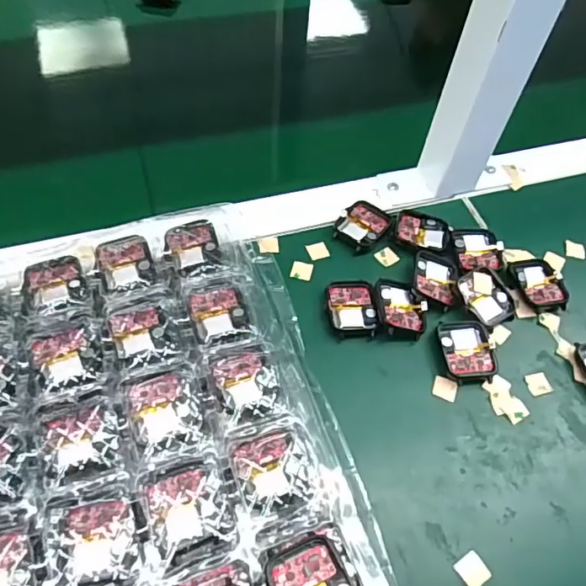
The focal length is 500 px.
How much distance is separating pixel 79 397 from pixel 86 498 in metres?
0.058

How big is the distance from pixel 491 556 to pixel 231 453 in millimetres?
161

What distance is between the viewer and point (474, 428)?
0.330 metres

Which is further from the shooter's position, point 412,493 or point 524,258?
point 524,258

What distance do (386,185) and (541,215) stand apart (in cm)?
13.9

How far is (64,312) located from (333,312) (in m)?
0.181

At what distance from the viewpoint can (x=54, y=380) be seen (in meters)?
0.301

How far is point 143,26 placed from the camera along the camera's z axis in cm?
62.3

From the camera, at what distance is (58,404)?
29.1cm

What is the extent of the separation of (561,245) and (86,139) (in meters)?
0.581

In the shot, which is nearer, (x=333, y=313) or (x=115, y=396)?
(x=115, y=396)

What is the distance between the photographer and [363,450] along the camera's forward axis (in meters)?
0.317

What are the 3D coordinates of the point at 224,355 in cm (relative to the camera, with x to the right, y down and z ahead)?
(-4.3, 3.9, 31.3)

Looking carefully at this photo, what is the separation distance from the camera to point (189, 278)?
34.1cm

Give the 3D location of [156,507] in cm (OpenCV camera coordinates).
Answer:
(-7.2, 11.4, 26.6)

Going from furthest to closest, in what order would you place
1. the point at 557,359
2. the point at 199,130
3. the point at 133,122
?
the point at 199,130
the point at 133,122
the point at 557,359

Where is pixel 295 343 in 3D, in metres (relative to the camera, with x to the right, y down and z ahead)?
(0.001, 0.032, 0.319)

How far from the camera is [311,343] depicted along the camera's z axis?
35.6 centimetres

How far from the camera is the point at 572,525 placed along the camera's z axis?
303 mm

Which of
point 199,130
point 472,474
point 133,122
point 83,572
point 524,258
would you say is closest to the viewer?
point 83,572

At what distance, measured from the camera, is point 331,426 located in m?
0.292

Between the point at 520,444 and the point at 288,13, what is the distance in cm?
66.4

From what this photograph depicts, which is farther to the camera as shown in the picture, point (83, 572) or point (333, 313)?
point (333, 313)
